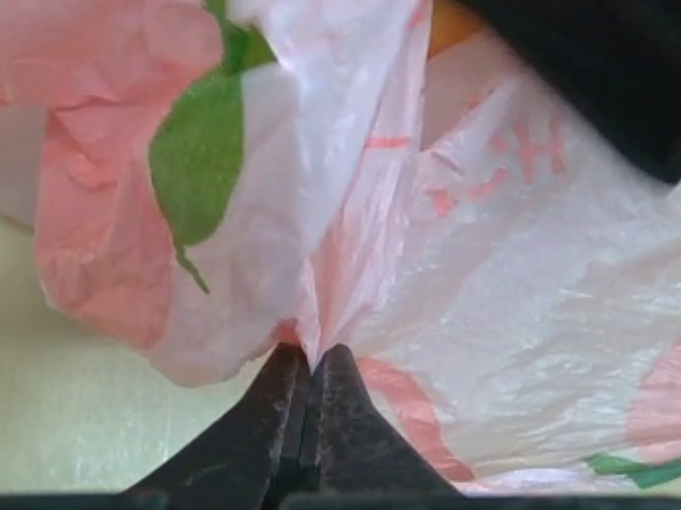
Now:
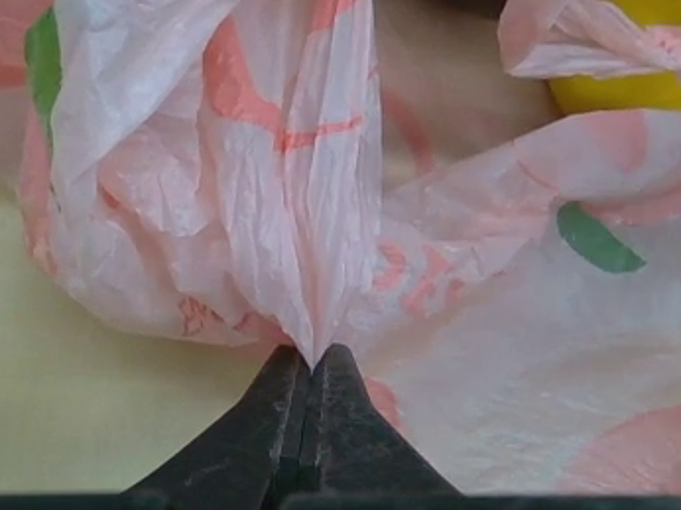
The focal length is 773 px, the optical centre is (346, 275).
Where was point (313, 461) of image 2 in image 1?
on the gripper
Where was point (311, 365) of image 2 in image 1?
on the gripper
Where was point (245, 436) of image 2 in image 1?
on the gripper
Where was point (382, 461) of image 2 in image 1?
on the gripper
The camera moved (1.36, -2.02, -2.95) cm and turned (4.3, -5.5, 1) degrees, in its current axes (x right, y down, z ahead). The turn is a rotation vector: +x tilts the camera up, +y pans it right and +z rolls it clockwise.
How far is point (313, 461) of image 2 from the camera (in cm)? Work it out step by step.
Match in image 1: it moves with the camera, so can't triangulate
Depth ≈ 8.8 cm
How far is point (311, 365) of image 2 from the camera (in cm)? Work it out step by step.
Match in image 1: it moves with the camera, so can't triangulate
Depth ≈ 12.9 cm
